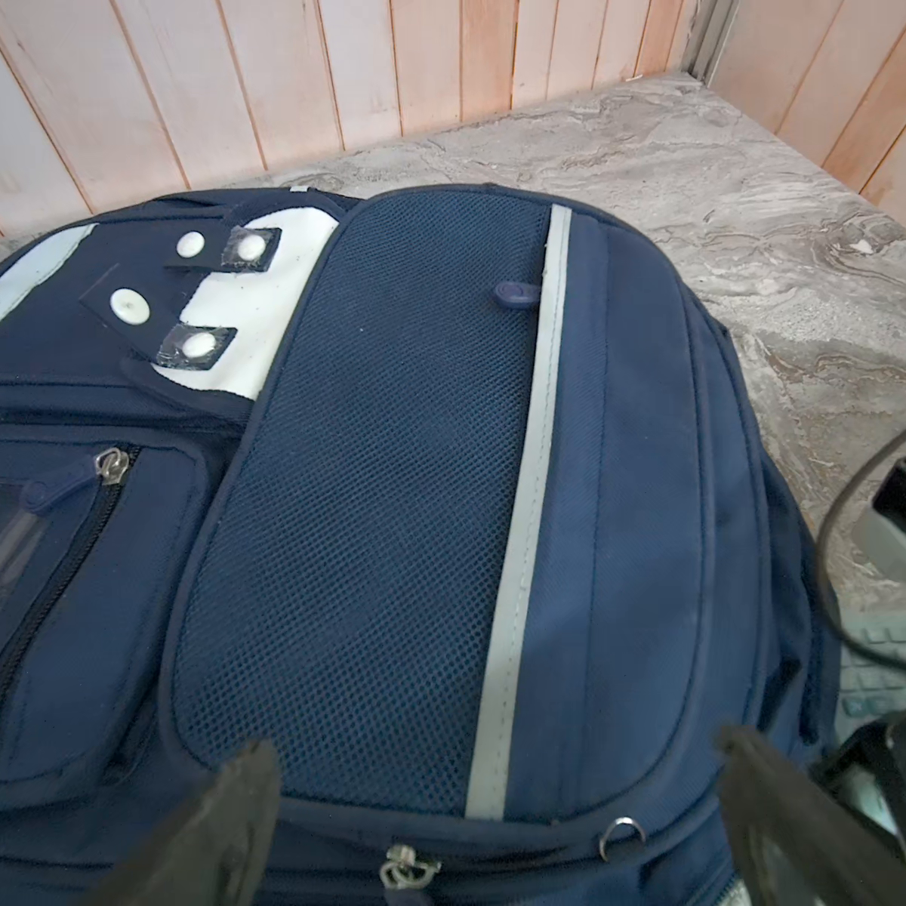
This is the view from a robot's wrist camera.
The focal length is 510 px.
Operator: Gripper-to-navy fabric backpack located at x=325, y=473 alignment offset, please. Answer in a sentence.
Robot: Move the gripper 2.2 inches to the left and 0.3 inches up.
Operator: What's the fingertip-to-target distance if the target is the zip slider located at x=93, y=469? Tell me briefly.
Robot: Estimated at 7.5 inches.
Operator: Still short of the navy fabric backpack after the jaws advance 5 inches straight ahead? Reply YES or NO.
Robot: NO.
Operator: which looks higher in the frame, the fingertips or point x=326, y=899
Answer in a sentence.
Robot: In the frame, the fingertips appear higher than point x=326, y=899.
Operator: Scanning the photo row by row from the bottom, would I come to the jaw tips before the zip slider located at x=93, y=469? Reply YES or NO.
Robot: YES.
